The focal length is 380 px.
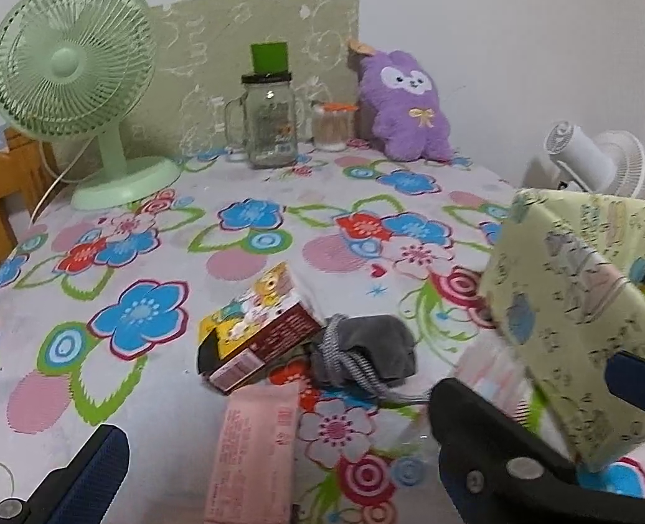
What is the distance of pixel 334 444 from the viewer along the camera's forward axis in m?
0.185

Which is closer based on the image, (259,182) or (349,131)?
(259,182)

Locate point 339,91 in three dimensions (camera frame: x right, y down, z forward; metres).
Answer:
(0.037, -0.314, 0.654)

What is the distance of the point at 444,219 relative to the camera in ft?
1.350

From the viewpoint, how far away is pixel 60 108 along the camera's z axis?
0.345 m

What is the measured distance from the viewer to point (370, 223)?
39.7cm

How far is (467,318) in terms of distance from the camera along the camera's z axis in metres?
0.273

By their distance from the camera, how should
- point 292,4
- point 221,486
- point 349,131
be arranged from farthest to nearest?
1. point 349,131
2. point 292,4
3. point 221,486

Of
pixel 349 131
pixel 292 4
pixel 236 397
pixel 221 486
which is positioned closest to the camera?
pixel 221 486

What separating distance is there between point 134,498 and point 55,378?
11.9 centimetres

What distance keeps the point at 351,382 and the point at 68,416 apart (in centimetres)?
18.2

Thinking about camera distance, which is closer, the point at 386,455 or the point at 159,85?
the point at 386,455

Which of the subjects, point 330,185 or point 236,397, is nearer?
point 236,397

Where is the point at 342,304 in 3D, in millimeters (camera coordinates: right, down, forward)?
(15, 31, 284)

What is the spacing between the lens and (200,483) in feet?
0.529

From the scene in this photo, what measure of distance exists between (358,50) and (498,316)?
53.6 cm

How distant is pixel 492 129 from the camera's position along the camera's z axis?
76.4cm

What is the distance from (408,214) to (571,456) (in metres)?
0.302

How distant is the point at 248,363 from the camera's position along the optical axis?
0.200 m

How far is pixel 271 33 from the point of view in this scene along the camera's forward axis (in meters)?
0.570

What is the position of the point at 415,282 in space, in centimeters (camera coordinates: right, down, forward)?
(7.7, 1.5, 31.0)

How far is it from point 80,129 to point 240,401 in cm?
39.6

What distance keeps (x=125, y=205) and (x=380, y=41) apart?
521 mm
